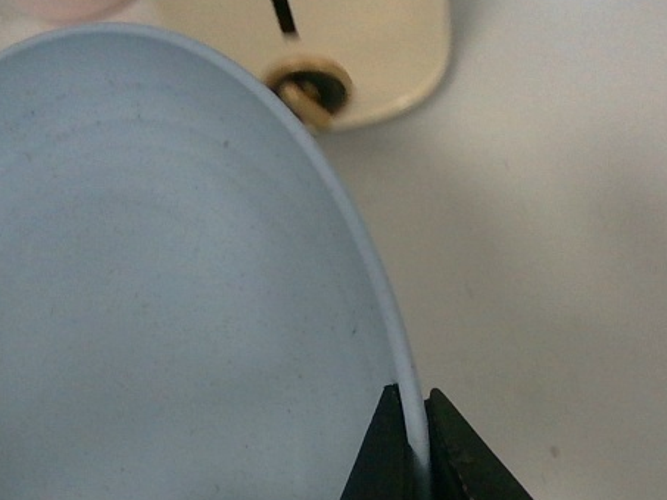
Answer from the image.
Seen from the camera, the surface at [167, 88] lies at a depth of 143 mm.
Going straight from the surface at [433, 494] to the surface at [175, 421] covers 72 mm.
The surface at [175, 421] lies at roughly 133 mm from the camera.
